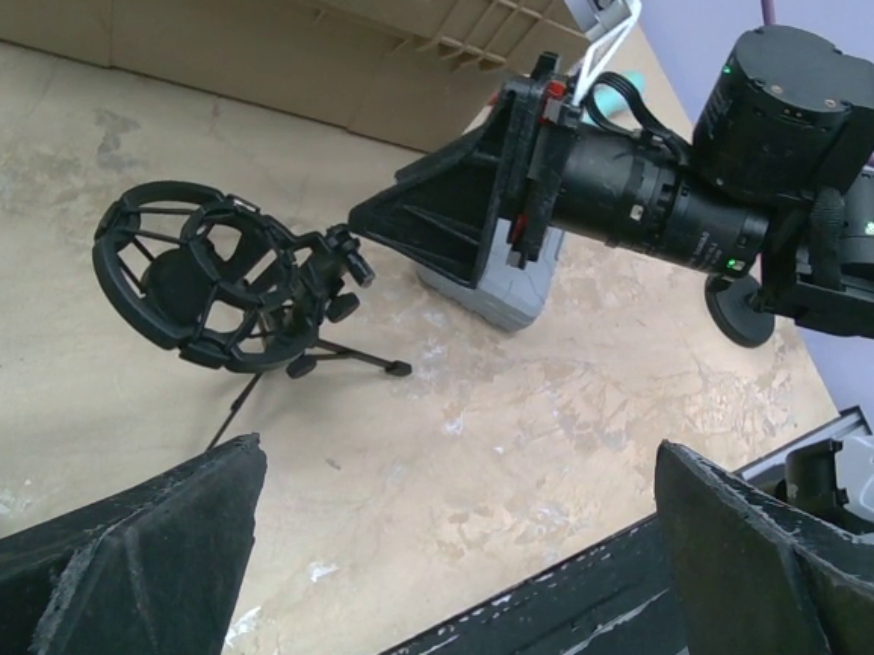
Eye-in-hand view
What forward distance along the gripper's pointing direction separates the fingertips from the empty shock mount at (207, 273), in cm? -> 11.5 centimetres
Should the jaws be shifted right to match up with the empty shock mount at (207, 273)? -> No
